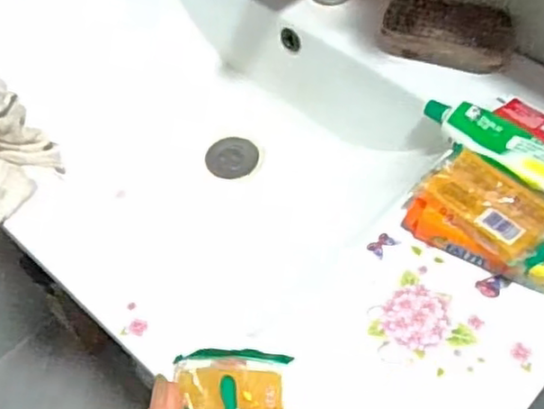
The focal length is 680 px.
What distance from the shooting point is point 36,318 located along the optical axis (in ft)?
4.351

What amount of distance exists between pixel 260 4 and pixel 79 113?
0.231 meters

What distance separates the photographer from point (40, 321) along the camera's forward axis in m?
1.330

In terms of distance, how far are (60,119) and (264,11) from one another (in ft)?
0.822

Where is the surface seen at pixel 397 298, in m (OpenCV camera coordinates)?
(0.096, 0.072, 0.515)

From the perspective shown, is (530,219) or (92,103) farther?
(92,103)

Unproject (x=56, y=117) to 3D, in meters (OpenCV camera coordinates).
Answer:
(-0.234, -0.094, 0.738)

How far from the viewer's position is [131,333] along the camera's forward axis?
1.660 feet

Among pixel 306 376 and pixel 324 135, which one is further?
pixel 324 135

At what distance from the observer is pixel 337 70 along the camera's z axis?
2.360 feet

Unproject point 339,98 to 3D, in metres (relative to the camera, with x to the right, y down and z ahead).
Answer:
(0.073, -0.114, 0.735)

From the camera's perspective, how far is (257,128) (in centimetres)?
79.3

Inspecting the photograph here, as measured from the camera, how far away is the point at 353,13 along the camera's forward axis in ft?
2.339

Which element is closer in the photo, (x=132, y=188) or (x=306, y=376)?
(x=306, y=376)

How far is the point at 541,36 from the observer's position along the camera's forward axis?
602 millimetres

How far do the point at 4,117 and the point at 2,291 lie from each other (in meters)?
0.789

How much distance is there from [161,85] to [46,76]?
128mm

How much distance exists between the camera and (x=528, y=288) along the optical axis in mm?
514

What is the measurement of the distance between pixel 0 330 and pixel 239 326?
95.2 centimetres

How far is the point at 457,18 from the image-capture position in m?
0.635

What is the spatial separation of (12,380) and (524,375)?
1.092 meters
